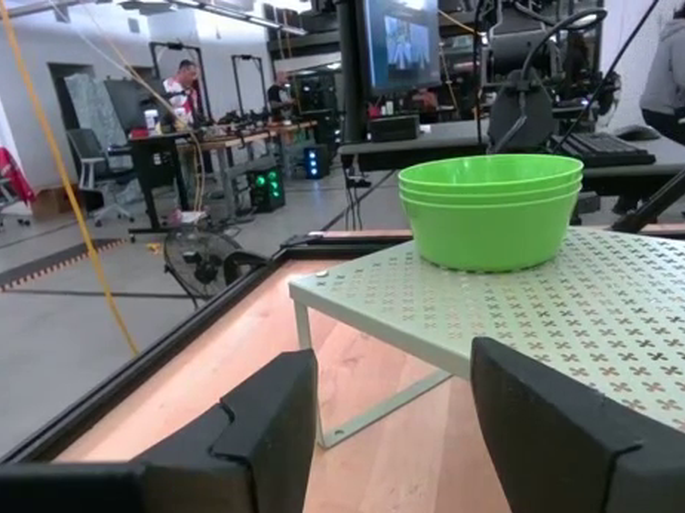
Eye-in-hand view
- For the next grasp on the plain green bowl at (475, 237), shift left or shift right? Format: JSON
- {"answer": "right"}
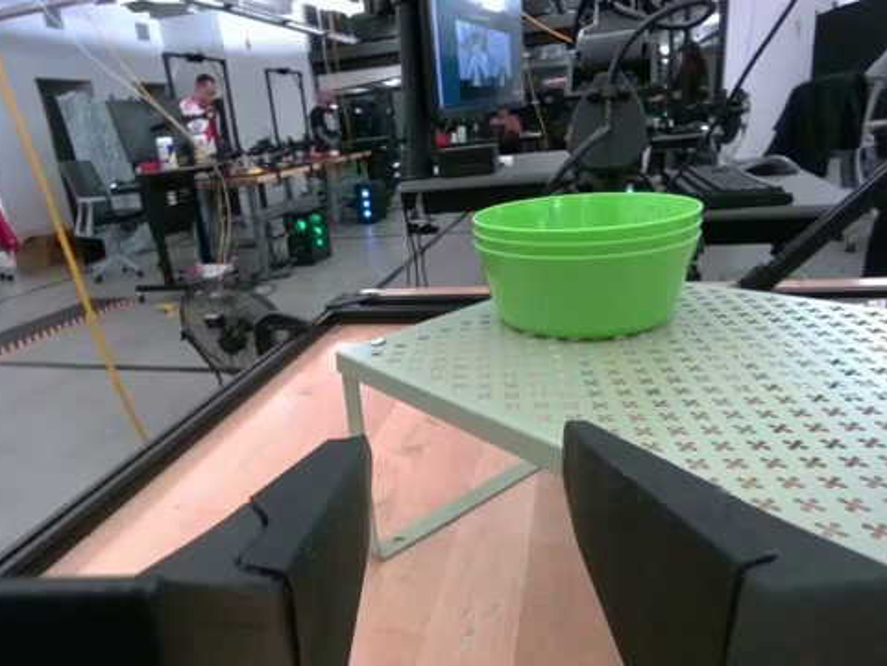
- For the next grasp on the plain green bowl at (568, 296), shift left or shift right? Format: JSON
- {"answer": "right"}
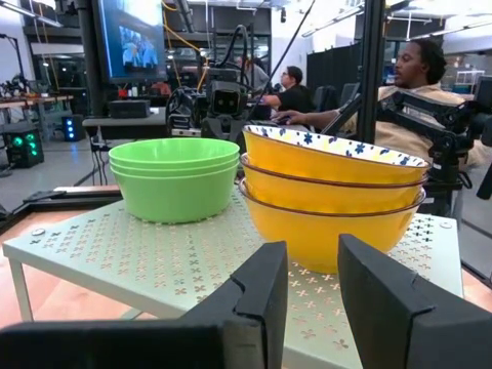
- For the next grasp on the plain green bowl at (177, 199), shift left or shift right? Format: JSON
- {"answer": "left"}
